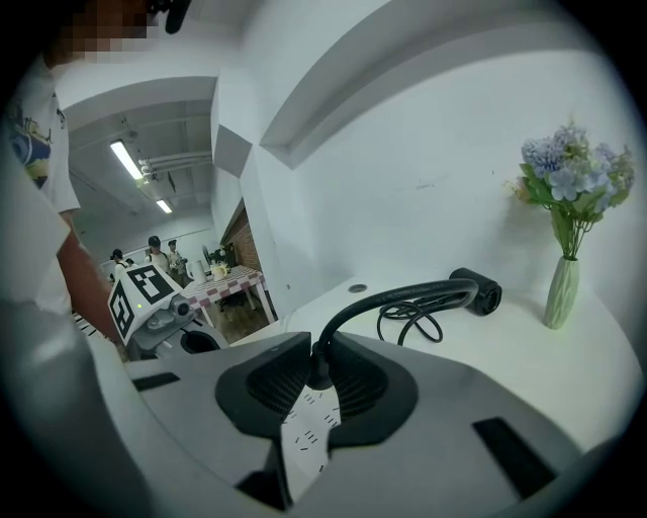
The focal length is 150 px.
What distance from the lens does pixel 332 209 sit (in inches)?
25.32

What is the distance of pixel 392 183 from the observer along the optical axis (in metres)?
0.42

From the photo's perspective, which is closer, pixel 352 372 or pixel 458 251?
pixel 352 372

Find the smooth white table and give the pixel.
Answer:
(566,374)

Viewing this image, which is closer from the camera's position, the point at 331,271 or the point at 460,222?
the point at 460,222

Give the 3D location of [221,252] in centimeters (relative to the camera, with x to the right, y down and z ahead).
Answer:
(-241.4, -9.9, 322.2)

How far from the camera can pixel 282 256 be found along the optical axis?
733 mm

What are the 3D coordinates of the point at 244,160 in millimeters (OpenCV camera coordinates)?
(-470, -567, 752)

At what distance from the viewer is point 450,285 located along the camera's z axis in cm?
6.9

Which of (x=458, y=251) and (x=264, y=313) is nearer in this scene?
(x=458, y=251)

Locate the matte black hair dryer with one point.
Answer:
[483,291]

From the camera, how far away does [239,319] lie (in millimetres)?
2249

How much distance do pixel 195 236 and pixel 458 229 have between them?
220.85 inches

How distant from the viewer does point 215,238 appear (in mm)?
4220

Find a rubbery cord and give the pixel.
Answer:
[404,295]

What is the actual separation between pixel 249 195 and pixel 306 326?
33.04 inches

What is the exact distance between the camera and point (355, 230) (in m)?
0.58

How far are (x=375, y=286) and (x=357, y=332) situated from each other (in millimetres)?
227

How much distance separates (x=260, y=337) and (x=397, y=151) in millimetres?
654

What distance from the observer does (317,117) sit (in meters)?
0.53
